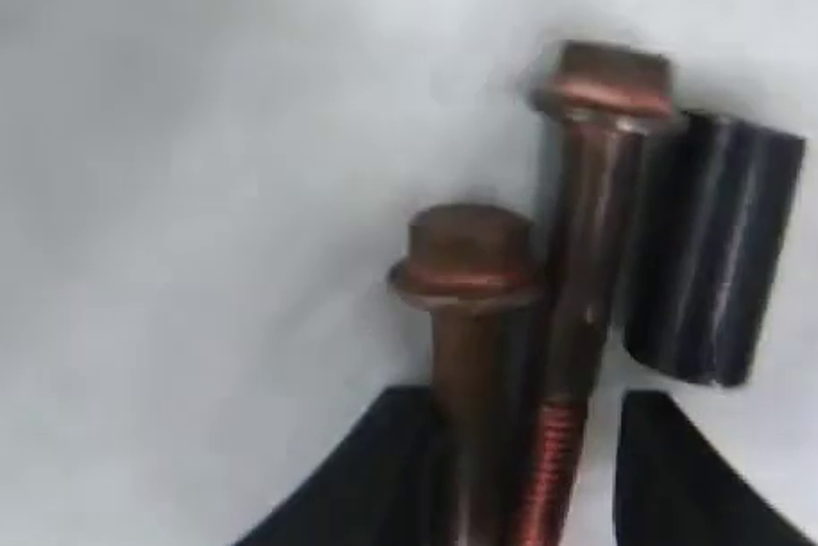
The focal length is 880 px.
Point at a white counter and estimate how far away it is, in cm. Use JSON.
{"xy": [160, 93], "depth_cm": 9.7}
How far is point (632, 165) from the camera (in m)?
0.098
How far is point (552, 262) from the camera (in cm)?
10.2
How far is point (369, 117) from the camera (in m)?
0.105
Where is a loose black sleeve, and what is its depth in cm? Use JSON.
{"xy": [716, 256], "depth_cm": 10.5}
